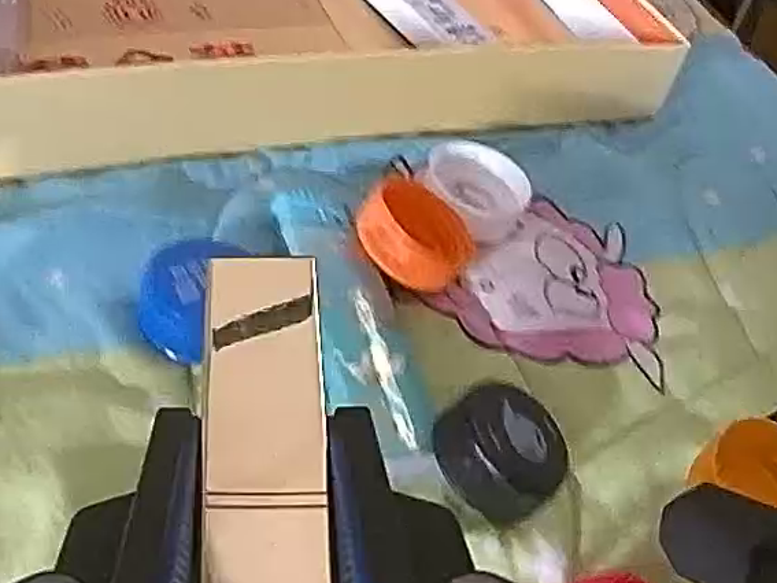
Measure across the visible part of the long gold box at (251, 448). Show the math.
Actual size ≈ 1.7 cm
Edge pixels: (202, 449), (328, 448)
Size in pixels = √((328 − 202)² + (449 − 448)²) = 126 px
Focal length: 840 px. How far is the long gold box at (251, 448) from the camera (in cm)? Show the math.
Depth = focal length × actual size ÷ size in pixels = 840 × 1.7 ÷ 126 = 11.3 cm
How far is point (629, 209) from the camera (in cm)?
24.9
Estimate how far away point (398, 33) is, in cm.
30.0
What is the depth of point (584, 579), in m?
0.147
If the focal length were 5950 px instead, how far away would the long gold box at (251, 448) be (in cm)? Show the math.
Depth = focal length × actual size ÷ size in pixels = 5950 × 1.7 ÷ 126 = 80.3 cm
